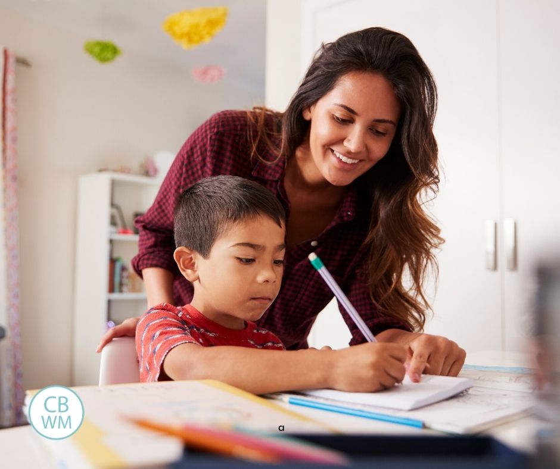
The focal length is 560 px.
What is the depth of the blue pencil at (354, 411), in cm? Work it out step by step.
Edges: (284, 398), (424, 425)
True size across the view: about 14.9 cm
Size in the image = sqrt((424 - 284)^2 + (425 - 398)^2) = 143 px
Depth = focal length * true size / size in the image = 560 * 14.9 / 143 = 58.3 cm
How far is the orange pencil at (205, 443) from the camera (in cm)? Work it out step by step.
Edges: (131, 419), (280, 460)
True size across the view: about 7.9 cm
Size in the image = sqrt((280 - 131)^2 + (460 - 419)^2) = 155 px
Depth = focal length * true size / size in the image = 560 * 7.9 / 155 = 28.5 cm
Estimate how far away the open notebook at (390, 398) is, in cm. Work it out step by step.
Edges: (323, 399), (470, 380)
True size across the view: about 17.2 cm
Size in the image = sqrt((470 - 323)^2 + (399 - 380)^2) = 148 px
Depth = focal length * true size / size in the image = 560 * 17.2 / 148 = 65.1 cm
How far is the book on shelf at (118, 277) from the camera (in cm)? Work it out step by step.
Edges: (118, 257), (116, 292)
True size across the view: about 26.2 cm
Size in the image = sqrt((118 - 116)^2 + (292 - 257)^2) = 35 px
Depth = focal length * true size / size in the image = 560 * 26.2 / 35 = 419.2 cm
